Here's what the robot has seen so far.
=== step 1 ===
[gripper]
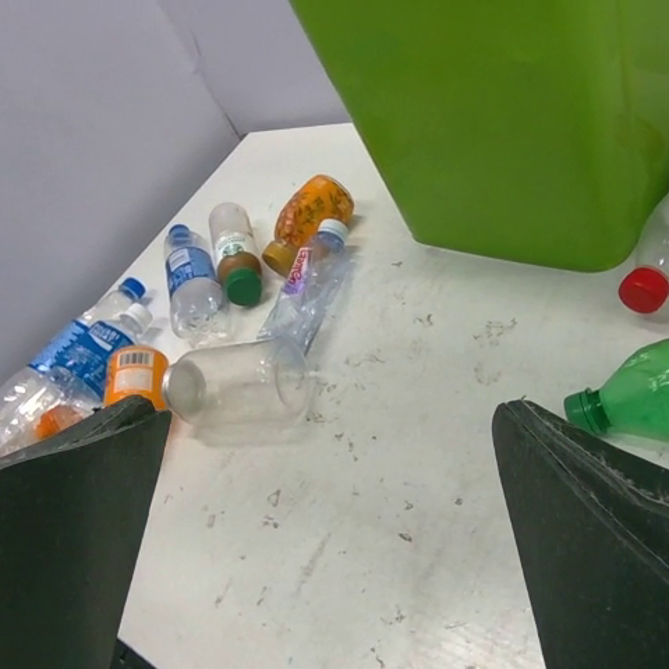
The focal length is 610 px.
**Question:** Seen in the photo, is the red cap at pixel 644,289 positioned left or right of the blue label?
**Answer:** right

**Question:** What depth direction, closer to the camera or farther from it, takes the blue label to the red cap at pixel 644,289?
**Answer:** closer

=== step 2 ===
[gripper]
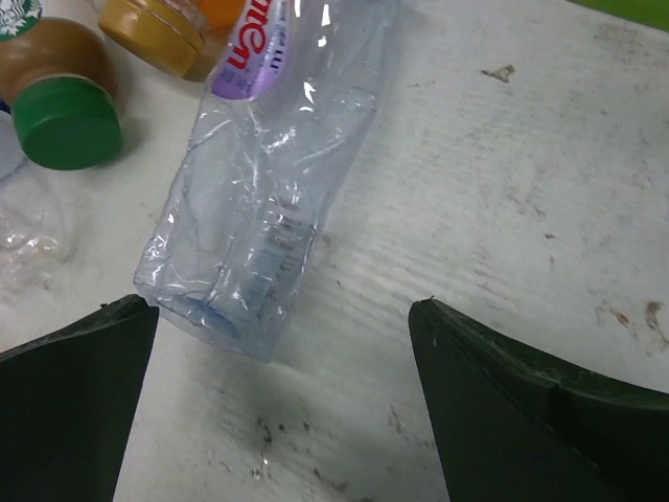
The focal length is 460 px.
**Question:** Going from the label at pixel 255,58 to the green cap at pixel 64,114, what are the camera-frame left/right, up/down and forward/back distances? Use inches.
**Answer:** left by 3.0 / down by 0.6 / forward by 0.7

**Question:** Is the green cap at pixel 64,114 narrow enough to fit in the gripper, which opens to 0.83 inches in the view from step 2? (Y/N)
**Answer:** N

